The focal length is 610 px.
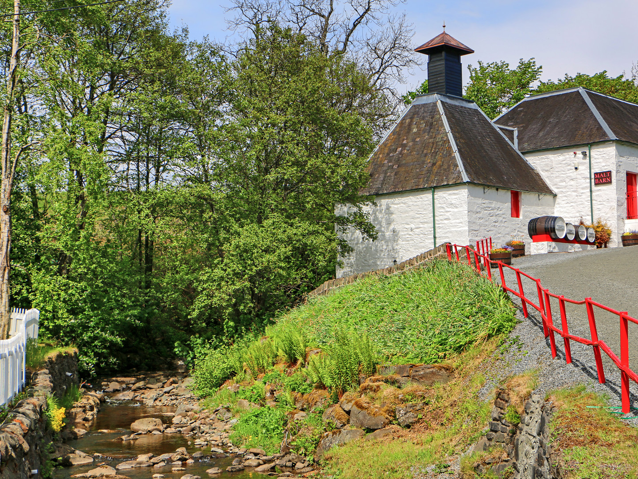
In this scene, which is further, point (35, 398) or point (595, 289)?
point (595, 289)

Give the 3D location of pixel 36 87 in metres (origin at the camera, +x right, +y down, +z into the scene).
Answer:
(-9.57, -5.17, 20.84)

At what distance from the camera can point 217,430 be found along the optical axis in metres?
14.8

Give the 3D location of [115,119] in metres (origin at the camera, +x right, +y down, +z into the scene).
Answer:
(-7.79, -4.58, 23.48)

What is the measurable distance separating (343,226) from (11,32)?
45.4 feet

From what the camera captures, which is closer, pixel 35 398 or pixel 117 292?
pixel 35 398

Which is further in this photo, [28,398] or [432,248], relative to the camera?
[432,248]

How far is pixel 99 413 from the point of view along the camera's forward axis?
1693 centimetres

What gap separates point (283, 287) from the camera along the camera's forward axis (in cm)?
2278

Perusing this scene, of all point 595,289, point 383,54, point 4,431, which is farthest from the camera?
point 383,54

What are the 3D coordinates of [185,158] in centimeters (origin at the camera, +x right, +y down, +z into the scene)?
(-504, -306, 2308)

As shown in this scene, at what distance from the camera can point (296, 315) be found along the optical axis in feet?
63.9

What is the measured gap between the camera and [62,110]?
809 inches

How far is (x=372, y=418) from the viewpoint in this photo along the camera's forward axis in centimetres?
1117

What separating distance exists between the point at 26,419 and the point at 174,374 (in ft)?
47.2

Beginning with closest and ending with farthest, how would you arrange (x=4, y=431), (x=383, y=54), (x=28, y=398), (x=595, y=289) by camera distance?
1. (x=4, y=431)
2. (x=28, y=398)
3. (x=595, y=289)
4. (x=383, y=54)

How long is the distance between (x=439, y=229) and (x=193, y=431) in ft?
41.3

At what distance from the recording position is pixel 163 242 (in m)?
21.5

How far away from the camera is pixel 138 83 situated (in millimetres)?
24749

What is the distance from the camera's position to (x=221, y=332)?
23410 millimetres

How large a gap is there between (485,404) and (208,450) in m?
6.56

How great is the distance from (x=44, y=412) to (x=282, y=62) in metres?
16.3

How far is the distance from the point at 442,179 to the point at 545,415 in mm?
16743
